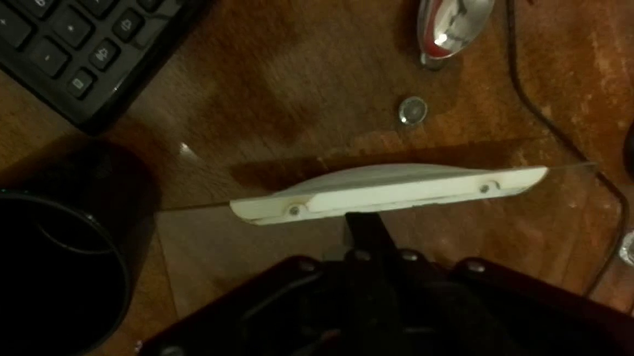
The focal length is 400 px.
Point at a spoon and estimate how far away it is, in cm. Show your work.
Position in the image: (458, 25)
Endpoints: (416, 34), (479, 34)
Span in the image = 479 − 416 = 63 px
Physical span ≈ 3.9 cm
Distance = focal length × physical span ÷ span in the image = 400 × 3.9 ÷ 63 = 24.8 cm
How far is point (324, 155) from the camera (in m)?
0.26
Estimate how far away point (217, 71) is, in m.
0.23
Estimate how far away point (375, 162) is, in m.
0.27
